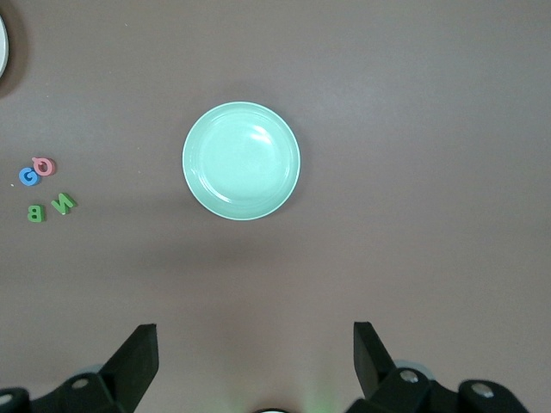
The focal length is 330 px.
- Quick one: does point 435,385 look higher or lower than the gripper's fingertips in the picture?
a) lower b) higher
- a
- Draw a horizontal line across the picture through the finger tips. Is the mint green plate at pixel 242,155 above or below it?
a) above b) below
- a
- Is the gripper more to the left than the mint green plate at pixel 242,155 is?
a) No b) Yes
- a
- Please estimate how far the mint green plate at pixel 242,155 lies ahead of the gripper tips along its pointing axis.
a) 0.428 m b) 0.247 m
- a
